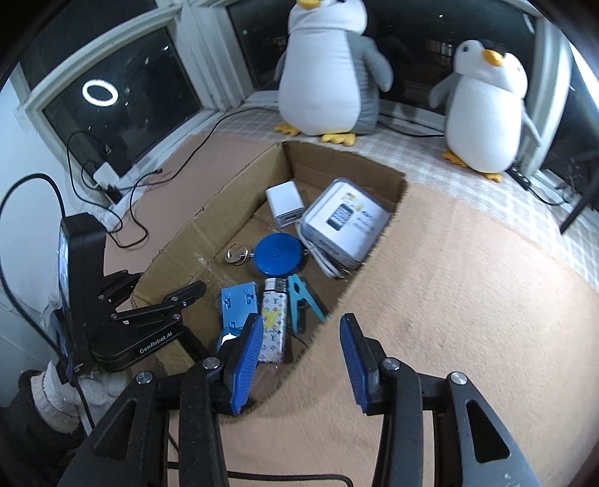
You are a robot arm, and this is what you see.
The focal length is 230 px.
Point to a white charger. (285, 204)
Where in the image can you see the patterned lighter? (273, 322)
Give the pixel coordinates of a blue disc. (279, 255)
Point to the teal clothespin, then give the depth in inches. (294, 305), 8.0 inches
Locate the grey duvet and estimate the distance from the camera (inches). can't see any grey duvet
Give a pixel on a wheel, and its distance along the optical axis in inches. not in view
